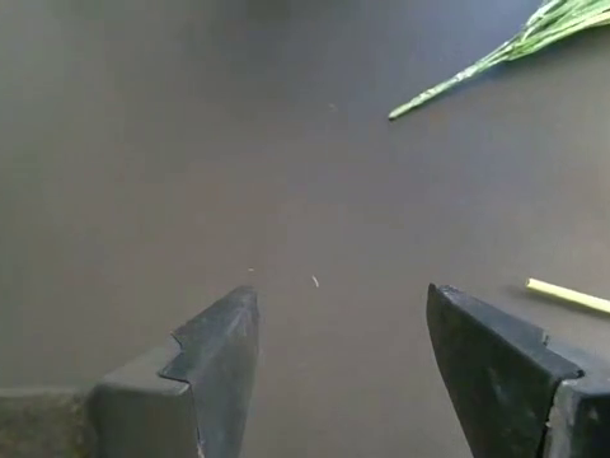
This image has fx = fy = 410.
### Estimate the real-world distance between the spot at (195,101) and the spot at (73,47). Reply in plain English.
roughly 13.8 cm

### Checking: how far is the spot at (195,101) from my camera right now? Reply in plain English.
30.3 cm.

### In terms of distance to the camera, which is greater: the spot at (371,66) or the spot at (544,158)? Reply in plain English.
It's the spot at (371,66).

